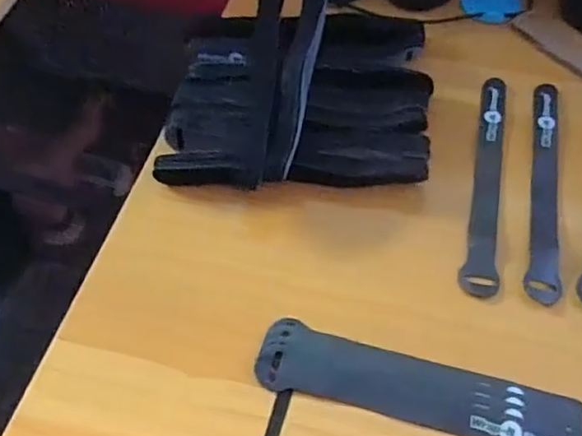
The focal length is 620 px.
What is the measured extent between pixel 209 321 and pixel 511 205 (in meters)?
0.233

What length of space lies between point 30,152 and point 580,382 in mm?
791

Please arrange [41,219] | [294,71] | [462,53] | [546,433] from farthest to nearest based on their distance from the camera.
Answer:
[41,219] > [462,53] > [294,71] > [546,433]

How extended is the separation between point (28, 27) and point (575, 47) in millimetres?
708

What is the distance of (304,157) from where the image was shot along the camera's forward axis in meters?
0.476

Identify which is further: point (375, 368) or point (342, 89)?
point (342, 89)

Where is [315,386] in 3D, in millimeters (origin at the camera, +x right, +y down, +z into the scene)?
(16, 104, 380)

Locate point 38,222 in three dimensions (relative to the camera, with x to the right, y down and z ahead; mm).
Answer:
(-353, 7, 915)

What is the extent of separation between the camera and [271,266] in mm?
445

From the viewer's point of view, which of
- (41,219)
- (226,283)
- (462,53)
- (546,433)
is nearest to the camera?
(546,433)

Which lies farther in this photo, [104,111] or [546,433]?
[104,111]

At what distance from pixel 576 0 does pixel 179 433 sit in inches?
20.29

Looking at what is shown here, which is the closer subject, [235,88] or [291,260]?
[291,260]

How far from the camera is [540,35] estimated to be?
563 millimetres

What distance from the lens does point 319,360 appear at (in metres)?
0.388

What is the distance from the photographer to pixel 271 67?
506 millimetres

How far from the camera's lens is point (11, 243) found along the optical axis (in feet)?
2.902

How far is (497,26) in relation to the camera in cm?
57.0

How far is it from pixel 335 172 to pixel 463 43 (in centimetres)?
19.2

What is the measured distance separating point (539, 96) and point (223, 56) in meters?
0.275

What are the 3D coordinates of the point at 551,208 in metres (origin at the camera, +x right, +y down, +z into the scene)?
(0.193, -0.007, 0.441)

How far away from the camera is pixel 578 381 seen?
365 millimetres

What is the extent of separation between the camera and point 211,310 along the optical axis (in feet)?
1.413
